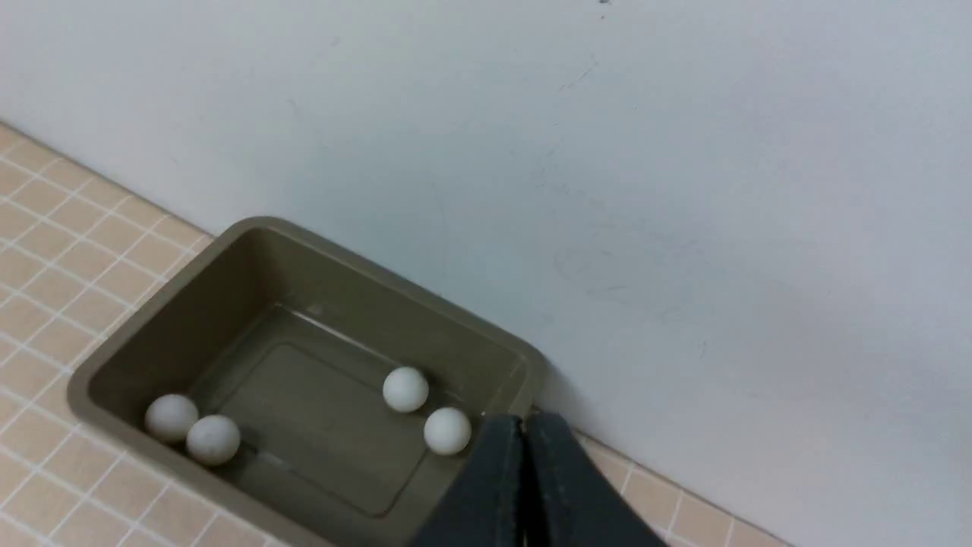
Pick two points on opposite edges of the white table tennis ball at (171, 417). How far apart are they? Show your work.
Actual size ≈ 3.7 cm
Endpoints: (150, 404), (189, 429)
Size in the image = sqrt((189 - 150)^2 + (429 - 404)^2) = 46 px
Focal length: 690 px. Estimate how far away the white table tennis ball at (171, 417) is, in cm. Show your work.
Depth = focal length * actual size / size in the image = 690 * 3.7 / 46 = 55.5 cm
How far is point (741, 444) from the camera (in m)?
0.524
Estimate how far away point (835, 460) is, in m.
0.483
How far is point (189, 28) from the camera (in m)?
0.480
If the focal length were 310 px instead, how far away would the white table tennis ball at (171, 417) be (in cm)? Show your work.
Depth = focal length * actual size / size in the image = 310 * 3.7 / 46 = 24.9 cm
